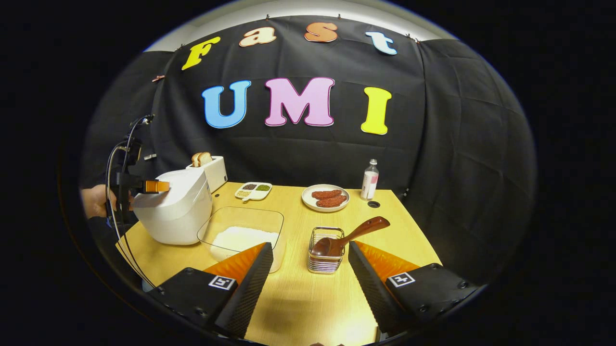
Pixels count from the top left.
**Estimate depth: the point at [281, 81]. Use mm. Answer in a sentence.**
Relative to the camera, the point at [281, 81] sits at a depth of 656mm.

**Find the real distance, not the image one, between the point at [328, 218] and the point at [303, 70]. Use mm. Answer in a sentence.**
In the real scene, the point at [328, 218] and the point at [303, 70] are separated by 817mm, point to point.

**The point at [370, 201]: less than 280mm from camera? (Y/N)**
N

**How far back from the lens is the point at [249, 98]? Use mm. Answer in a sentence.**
Seen from the camera, the point at [249, 98] lies at a depth of 688mm.

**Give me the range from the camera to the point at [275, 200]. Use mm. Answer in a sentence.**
Seen from the camera, the point at [275, 200] lies at a depth of 641mm.

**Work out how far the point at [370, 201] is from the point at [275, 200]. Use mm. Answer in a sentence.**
The distance of the point at [370, 201] from the point at [275, 200] is about 409mm.

